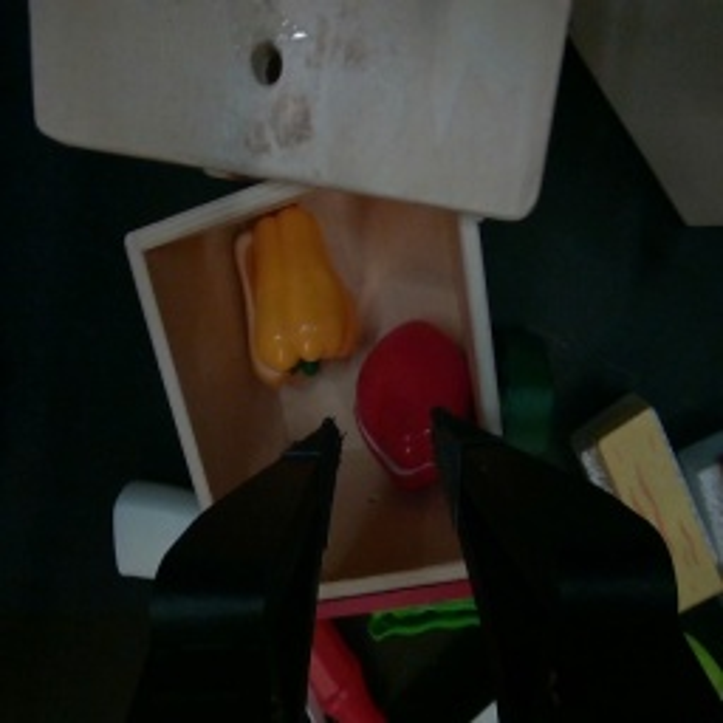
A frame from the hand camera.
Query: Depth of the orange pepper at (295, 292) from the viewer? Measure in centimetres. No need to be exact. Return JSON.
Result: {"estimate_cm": 20}
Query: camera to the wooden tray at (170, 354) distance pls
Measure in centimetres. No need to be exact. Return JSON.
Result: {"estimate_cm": 16}
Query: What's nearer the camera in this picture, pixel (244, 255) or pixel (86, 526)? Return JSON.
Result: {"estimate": "pixel (244, 255)"}
